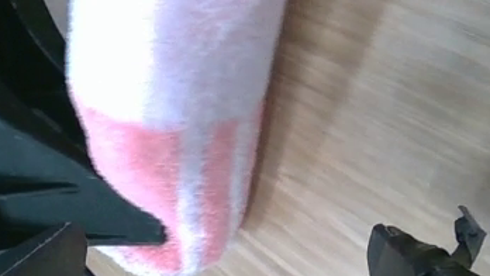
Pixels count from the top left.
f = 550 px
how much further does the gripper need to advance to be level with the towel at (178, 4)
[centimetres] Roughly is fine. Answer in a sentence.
In the gripper's forward direction, the gap from the tips to the towel at (178, 4) measures 5 centimeters.
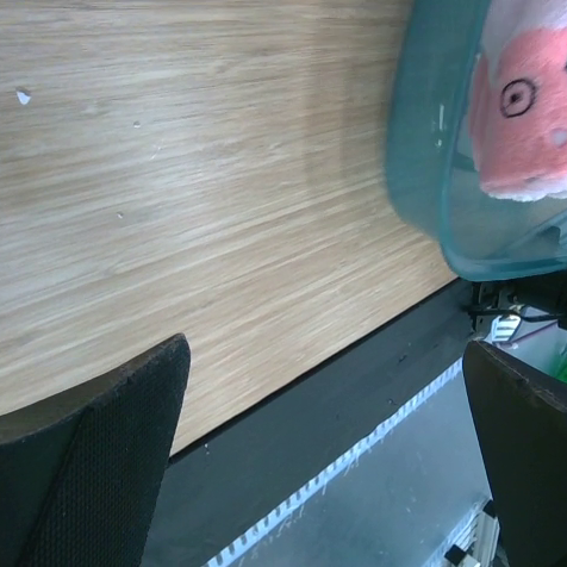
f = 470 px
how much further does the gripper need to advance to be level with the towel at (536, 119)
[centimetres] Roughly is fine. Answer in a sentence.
In the gripper's forward direction, the gap from the tips to the towel measures 14 centimeters.
